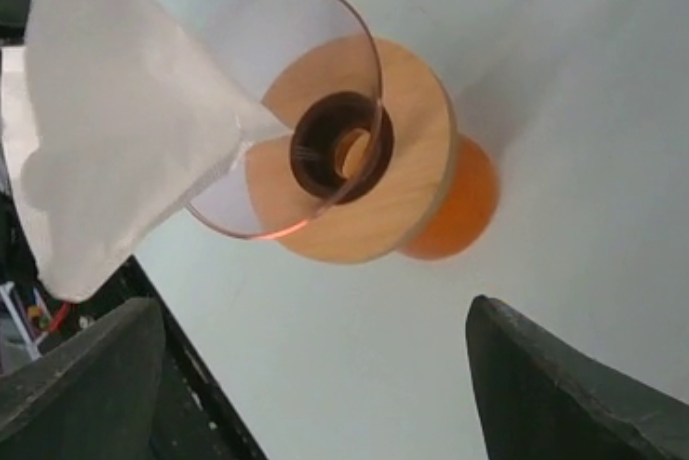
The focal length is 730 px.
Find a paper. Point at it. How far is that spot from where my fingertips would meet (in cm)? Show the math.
Where the fingertips would meet: pixel (313, 312), depth ~ 14.9 cm
Paper: pixel (121, 118), depth ~ 24.8 cm
Forward = object depth - fingertip depth = 24.8 - 14.9 = 9.9 cm
Right of the fingertips ~ -6.6 cm
Down from the fingertips ~ -5.5 cm
Total distance = sqrt(forward**2 + right**2 + down**2) = sqrt(9.9**2 + (-6.6)**2 + (-5.5)**2) = 13.1 cm
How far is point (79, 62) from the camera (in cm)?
23.9
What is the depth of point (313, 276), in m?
0.537
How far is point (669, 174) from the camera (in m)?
0.426
